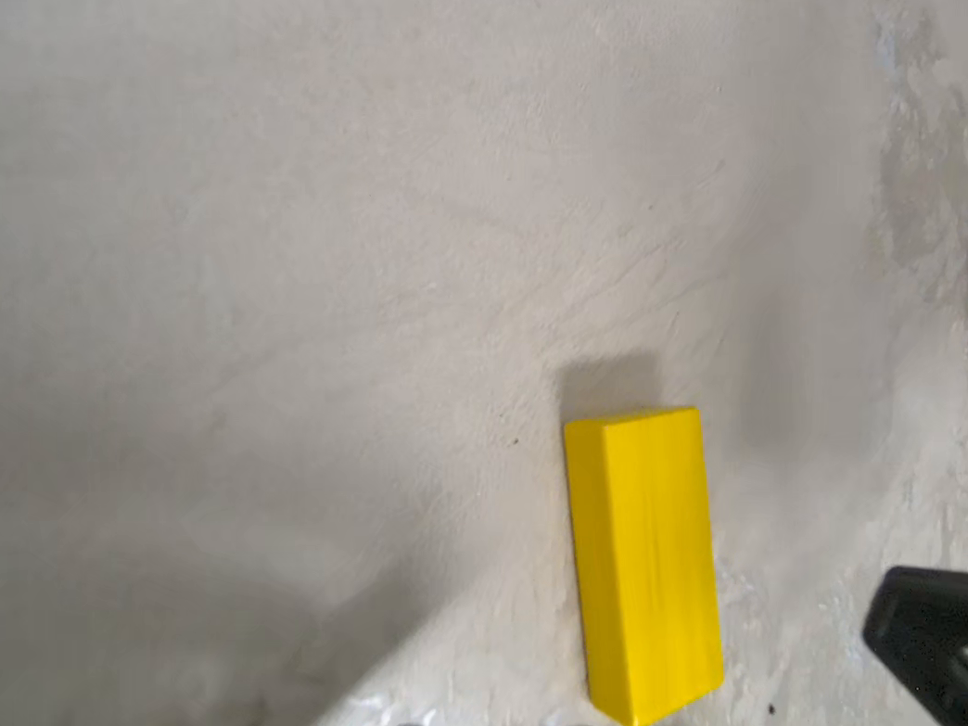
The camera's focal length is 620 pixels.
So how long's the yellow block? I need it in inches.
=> 2.3
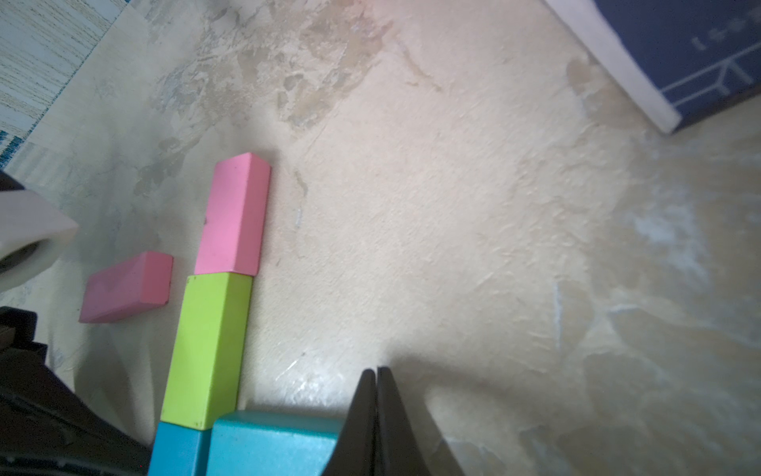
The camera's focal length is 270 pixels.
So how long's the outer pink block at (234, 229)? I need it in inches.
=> 2.3
